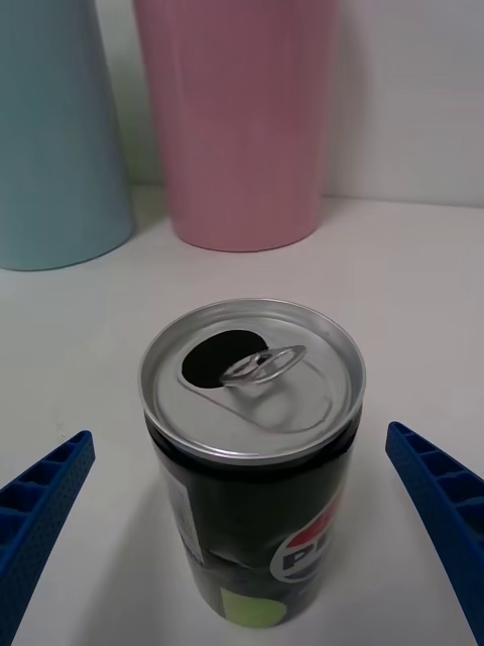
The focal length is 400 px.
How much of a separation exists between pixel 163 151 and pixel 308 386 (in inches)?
11.66

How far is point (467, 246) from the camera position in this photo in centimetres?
33.8

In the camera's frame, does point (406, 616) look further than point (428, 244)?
No

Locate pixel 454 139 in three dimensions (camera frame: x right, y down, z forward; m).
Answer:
(0.207, -0.178, 0.375)

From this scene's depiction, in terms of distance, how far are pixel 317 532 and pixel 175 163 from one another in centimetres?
29.7

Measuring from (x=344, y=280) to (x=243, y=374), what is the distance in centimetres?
23.4

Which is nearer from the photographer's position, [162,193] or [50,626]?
[50,626]

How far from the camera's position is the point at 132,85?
1.448 feet

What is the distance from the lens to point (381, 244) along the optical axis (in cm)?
35.0

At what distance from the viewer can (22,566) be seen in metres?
0.090

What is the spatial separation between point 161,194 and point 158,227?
10.1 centimetres

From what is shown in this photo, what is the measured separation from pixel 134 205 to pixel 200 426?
42.1cm

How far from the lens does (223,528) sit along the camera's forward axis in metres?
0.090

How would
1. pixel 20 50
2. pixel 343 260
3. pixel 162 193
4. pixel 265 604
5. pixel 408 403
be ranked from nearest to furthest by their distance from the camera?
pixel 265 604 < pixel 408 403 < pixel 20 50 < pixel 343 260 < pixel 162 193

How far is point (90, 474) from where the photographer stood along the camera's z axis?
0.183 meters

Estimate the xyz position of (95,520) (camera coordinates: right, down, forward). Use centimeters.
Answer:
(-6.0, 8.2, 16.6)

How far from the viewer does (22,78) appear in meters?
0.261

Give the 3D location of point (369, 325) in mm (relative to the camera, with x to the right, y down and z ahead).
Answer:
(86, 0, 260)

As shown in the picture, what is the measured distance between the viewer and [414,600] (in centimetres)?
13.8

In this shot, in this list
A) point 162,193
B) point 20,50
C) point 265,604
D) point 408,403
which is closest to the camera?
point 265,604

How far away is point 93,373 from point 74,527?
0.093 metres

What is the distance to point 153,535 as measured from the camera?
0.524 ft

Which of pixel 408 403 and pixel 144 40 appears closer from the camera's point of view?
pixel 408 403
